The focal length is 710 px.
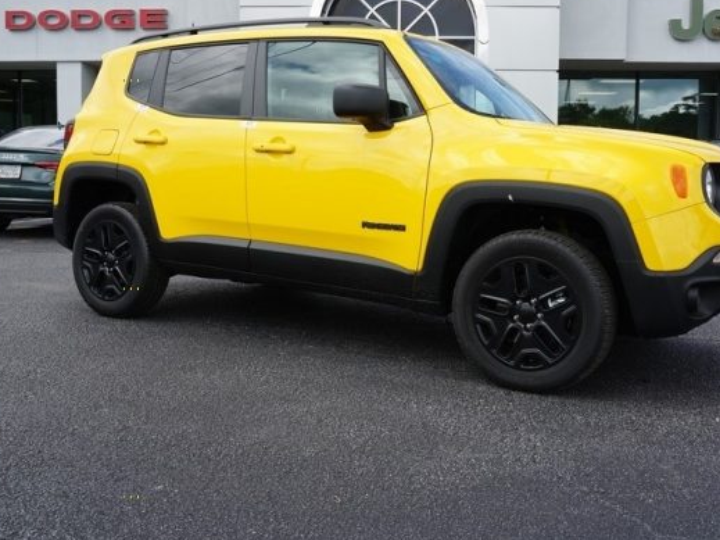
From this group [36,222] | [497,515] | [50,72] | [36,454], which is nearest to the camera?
[497,515]

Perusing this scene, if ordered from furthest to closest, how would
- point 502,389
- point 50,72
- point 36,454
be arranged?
1. point 50,72
2. point 502,389
3. point 36,454

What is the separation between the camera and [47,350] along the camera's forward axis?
14.2 ft

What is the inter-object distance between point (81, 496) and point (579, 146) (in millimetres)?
2534

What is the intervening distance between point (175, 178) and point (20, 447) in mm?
2058

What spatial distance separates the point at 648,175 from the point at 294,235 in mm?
1957

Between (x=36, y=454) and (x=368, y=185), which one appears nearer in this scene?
(x=36, y=454)

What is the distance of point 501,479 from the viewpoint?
8.68ft

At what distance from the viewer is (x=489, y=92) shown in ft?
13.5

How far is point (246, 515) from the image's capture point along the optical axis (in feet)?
7.92

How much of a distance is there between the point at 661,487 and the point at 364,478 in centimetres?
107

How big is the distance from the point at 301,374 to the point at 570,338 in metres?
1.42

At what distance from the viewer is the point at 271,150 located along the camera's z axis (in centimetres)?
413

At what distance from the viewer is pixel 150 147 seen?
4.69 m

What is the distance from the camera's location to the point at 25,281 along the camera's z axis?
6539 mm

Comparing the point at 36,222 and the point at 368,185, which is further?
the point at 36,222

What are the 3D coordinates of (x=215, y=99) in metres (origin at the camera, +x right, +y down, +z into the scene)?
(-0.91, -1.08, 4.49)

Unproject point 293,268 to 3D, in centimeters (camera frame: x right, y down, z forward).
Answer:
(-38, -1, 415)

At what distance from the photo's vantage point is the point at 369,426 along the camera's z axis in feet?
10.3

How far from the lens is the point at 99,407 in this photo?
11.2 ft

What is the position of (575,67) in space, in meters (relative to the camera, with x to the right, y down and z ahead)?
(5.77, -5.43, 18.49)

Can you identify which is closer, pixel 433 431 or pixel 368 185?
pixel 433 431

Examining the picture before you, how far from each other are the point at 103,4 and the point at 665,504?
65.1ft
